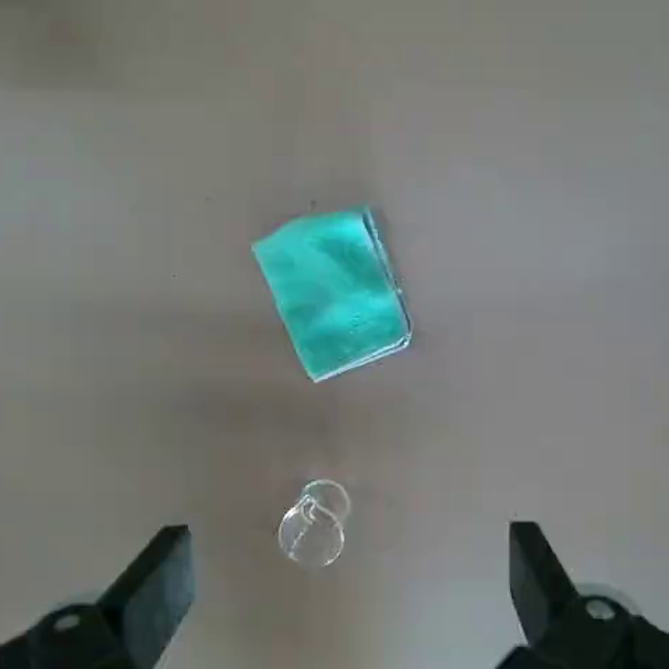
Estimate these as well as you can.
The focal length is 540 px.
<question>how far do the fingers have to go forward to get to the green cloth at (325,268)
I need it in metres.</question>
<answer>Estimated 0.361 m.</answer>
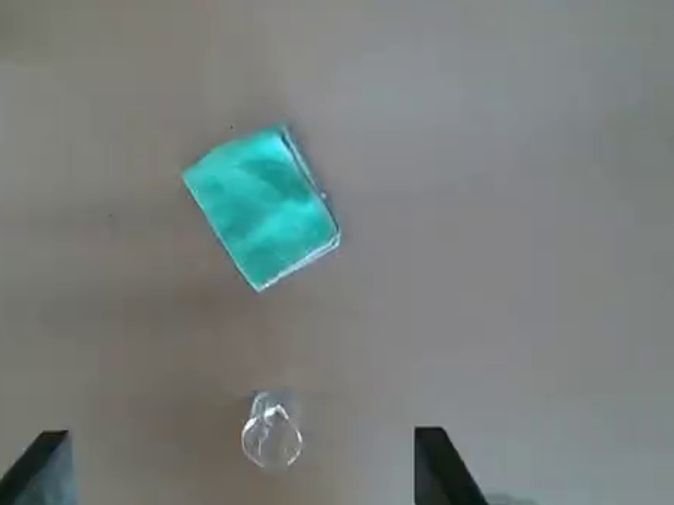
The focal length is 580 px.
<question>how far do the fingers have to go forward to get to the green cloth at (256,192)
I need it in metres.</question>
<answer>Estimated 0.439 m.</answer>
